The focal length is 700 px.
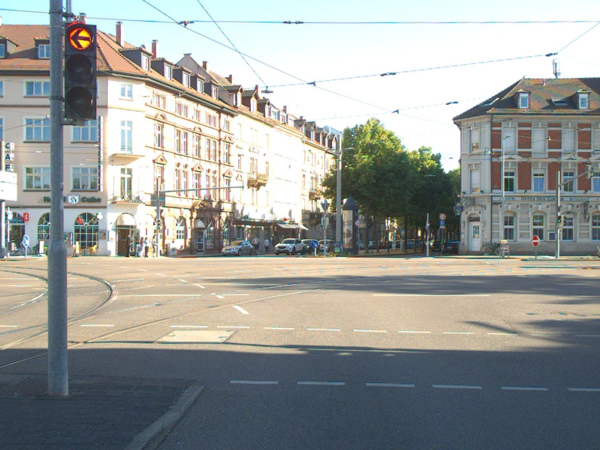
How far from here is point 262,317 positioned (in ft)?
39.4

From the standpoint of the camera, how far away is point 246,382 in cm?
707

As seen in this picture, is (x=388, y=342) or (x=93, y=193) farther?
(x=93, y=193)

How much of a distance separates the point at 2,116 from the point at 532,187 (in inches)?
1732

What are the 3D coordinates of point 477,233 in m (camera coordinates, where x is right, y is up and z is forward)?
(15.07, -0.71, 58.24)

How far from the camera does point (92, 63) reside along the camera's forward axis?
20.6 feet

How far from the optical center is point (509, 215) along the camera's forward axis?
57328mm

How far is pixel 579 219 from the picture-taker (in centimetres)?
5660

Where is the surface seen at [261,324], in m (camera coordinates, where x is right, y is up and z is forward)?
(-0.62, -1.53, 11.24)

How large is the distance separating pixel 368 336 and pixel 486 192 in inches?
1939

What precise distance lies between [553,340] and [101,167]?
52114 mm

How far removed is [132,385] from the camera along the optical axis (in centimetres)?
677

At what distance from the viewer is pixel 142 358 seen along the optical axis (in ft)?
26.3

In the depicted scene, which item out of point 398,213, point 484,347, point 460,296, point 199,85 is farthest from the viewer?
point 398,213

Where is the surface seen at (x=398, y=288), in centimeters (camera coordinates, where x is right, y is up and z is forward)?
(262, -162, 1840)

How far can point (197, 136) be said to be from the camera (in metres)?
69.8

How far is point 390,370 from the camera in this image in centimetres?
762

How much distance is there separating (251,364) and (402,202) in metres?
62.9

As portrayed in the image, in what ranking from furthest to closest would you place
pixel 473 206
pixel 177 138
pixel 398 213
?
pixel 398 213, pixel 177 138, pixel 473 206

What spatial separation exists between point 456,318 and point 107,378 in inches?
280

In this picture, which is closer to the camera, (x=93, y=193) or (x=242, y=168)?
(x=93, y=193)

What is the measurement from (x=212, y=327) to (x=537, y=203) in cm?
5071

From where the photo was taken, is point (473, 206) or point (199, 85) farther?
point (199, 85)
